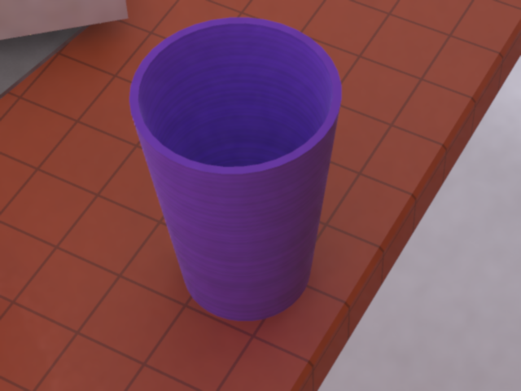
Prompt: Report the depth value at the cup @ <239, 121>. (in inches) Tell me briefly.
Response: From the lens, the cup @ <239, 121> is about 21.1in away.

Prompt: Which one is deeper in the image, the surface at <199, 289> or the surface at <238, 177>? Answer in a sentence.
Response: Looking at the surface at <238, 177> and the surface at <199, 289>, the one further back is the surface at <199, 289>.

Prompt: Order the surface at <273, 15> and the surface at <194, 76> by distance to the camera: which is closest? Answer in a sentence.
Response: The surface at <273, 15> and the surface at <194, 76> differ in depth, and the closer of them is the surface at <194, 76>.

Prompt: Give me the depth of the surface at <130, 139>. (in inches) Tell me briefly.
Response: The depth at the surface at <130, 139> is 23.9in.

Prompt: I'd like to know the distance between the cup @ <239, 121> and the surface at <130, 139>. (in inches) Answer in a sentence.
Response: The segment joining the cup @ <239, 121> and the surface at <130, 139> has a length of 3.3in.

